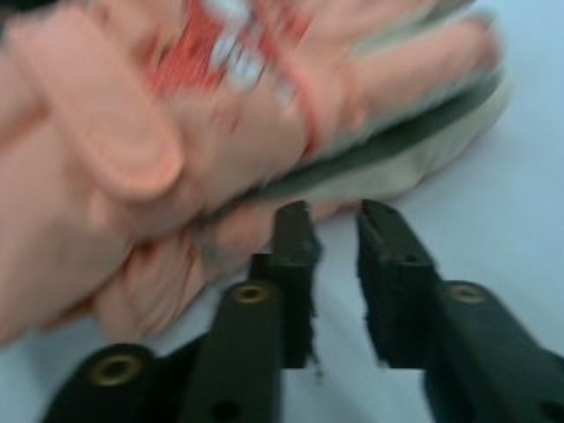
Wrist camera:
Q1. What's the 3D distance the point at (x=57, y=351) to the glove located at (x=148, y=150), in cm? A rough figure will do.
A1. 10 centimetres

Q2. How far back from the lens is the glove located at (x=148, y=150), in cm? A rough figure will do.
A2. 11 centimetres

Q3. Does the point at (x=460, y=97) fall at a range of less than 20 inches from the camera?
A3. yes

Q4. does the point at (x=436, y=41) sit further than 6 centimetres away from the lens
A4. yes

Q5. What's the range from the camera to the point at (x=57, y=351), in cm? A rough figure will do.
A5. 16 centimetres

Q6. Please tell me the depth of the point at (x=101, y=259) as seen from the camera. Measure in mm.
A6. 119 millimetres

